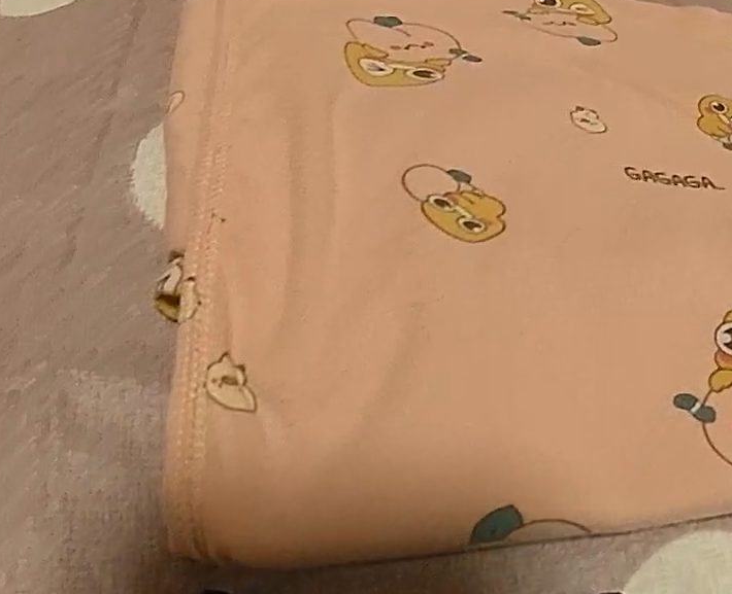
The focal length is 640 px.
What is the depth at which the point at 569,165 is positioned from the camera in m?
0.17

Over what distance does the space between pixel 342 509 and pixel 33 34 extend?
0.779ft

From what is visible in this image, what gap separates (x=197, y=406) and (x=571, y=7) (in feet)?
0.70

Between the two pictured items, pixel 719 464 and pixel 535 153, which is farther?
pixel 535 153

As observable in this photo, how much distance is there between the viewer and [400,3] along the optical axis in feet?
0.72

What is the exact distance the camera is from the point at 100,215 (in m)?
0.16

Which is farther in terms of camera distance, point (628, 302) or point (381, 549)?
point (628, 302)

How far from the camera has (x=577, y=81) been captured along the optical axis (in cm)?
19.6

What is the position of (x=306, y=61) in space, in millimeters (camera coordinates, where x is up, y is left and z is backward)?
(76, 19, -192)

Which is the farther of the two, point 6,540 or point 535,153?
point 535,153

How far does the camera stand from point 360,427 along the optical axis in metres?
0.12

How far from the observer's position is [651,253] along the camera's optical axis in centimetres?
15.0

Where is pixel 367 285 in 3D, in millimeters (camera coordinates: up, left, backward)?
(3, 0, -142)

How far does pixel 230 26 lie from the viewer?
0.672ft

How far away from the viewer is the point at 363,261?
14.6 cm

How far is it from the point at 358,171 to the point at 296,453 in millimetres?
78
